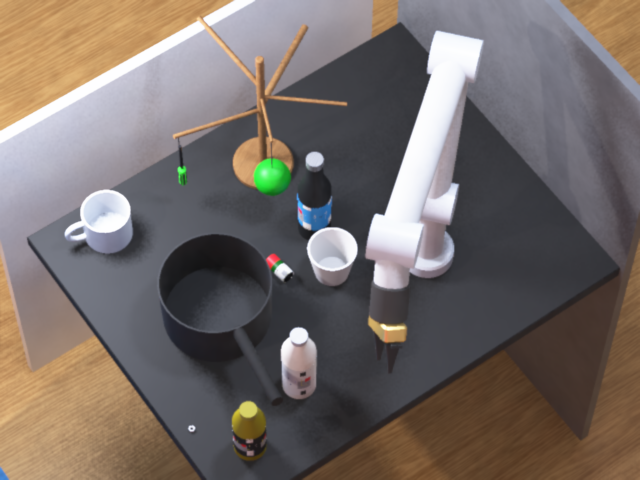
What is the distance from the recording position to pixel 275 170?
3800 millimetres

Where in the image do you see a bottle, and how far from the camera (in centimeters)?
[299,365], 362.5 centimeters

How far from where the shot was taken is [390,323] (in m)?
3.423

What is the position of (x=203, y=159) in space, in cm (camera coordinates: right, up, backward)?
(-21.7, 15.0, -398.4)

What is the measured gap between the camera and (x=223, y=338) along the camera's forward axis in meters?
3.692

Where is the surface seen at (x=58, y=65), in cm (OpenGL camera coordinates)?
(-60.7, 40.5, -496.4)

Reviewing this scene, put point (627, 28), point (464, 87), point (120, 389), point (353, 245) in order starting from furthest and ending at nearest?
point (627, 28)
point (120, 389)
point (353, 245)
point (464, 87)

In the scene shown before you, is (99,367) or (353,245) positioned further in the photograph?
(99,367)

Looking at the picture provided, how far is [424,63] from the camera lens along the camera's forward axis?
13.441 ft

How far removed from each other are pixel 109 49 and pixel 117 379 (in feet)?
2.825

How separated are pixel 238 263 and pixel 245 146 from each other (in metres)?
0.260

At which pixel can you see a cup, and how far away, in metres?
(332,255), 3.872 metres

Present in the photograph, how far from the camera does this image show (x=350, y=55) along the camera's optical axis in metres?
4.106

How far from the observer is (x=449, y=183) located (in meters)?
3.669

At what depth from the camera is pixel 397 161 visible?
398.4cm

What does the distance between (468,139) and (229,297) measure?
557 mm

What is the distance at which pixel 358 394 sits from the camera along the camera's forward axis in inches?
147.21

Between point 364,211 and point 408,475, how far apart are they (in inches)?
29.68

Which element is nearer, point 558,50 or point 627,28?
point 558,50
